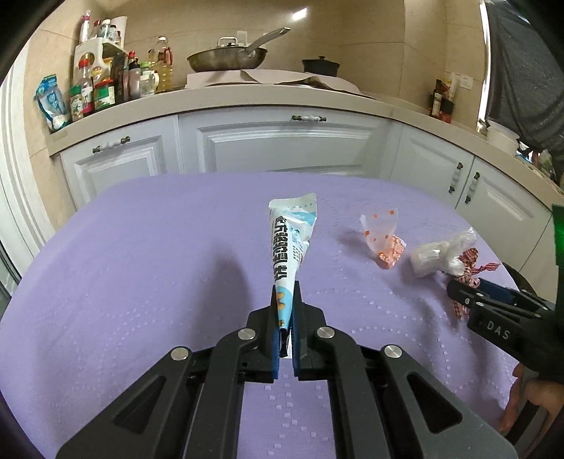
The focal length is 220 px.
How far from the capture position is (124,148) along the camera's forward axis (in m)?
0.427

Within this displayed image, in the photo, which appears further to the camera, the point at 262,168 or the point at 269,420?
the point at 262,168

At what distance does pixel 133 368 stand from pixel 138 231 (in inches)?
7.14

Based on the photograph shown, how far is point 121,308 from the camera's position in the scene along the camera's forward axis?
5.86 inches

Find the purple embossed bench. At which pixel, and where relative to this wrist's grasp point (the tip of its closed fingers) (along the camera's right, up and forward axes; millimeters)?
[140, 268], offset (-152, 2, 59)

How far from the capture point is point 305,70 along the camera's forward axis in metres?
0.780

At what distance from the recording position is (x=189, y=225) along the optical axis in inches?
9.97

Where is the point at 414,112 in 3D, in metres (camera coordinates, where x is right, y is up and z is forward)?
(0.496, 0.480, 0.617)

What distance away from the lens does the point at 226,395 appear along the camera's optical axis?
0.157ft

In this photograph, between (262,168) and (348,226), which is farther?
(262,168)

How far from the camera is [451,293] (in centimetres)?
15.7

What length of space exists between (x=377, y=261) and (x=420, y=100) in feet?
3.609

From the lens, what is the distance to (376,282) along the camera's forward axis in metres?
0.199

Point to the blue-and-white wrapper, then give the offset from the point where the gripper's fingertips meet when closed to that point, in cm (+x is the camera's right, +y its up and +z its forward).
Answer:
[290, 247], offset (0.3, 2.9, -0.3)

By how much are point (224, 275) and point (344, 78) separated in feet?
4.419

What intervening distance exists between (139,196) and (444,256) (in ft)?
1.468

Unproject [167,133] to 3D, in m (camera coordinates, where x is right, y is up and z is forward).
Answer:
(-0.312, 0.274, 0.466)

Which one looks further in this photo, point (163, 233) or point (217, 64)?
point (217, 64)

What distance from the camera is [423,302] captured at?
0.178m
